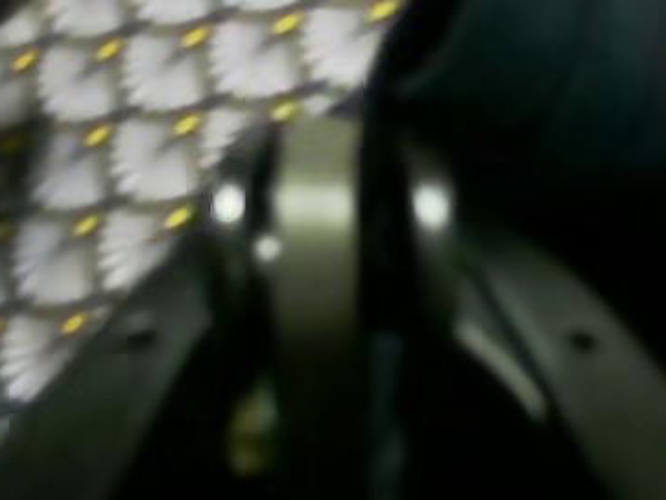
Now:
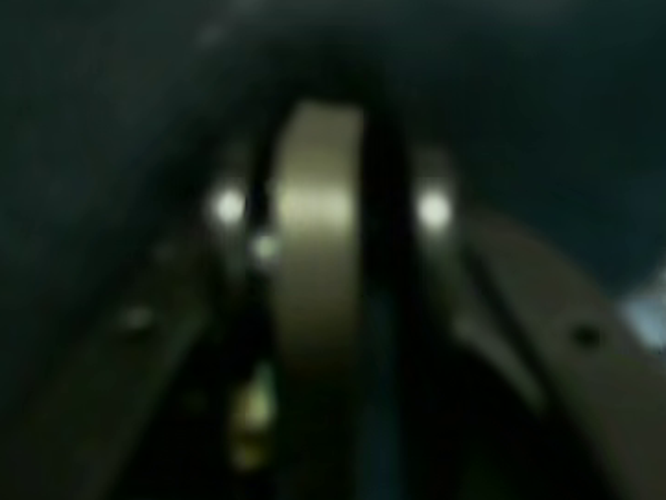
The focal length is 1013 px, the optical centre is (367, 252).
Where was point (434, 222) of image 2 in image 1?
on the gripper
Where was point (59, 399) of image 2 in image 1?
on the gripper
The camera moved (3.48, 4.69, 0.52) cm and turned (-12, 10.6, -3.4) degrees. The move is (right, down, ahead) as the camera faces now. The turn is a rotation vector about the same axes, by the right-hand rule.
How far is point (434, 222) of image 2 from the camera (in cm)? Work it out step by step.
Same point in image 1: it moves with the camera, so can't triangulate
Depth by eye ≈ 9.7 cm
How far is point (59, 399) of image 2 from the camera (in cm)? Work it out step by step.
Same point in image 1: it moves with the camera, so can't triangulate
Depth by eye ≈ 7.6 cm
